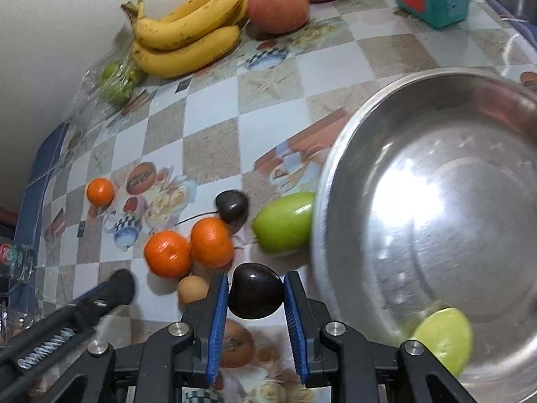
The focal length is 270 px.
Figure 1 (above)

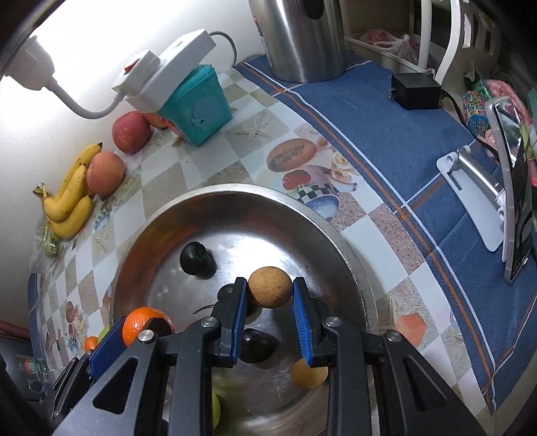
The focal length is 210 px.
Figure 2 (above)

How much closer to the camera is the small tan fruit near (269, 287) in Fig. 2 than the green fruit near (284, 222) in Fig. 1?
0.047m
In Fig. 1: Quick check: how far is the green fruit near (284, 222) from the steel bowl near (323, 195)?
roughly 0.028m
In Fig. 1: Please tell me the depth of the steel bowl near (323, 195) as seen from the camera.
roughly 0.152m
